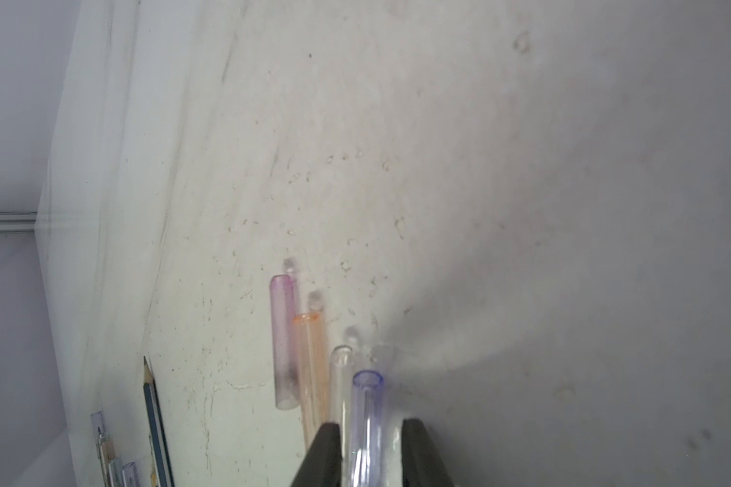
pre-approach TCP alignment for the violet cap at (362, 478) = Left: 0.00 metres / down: 0.02 metres
